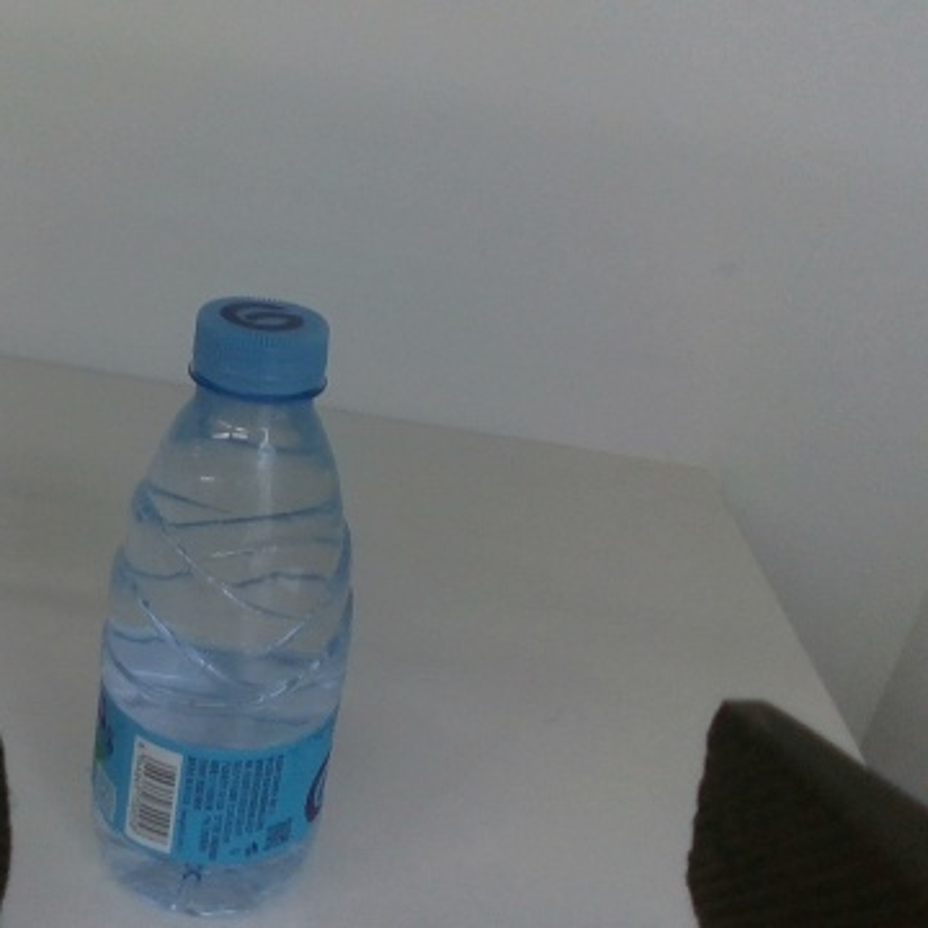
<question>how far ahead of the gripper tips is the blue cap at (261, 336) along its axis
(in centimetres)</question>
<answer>15.9 centimetres.</answer>
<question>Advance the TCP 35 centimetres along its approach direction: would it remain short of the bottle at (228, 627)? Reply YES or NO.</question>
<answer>NO.</answer>
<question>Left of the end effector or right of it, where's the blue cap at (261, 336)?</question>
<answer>Left.</answer>
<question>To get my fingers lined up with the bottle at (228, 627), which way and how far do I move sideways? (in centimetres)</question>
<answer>2.4 centimetres left.</answer>
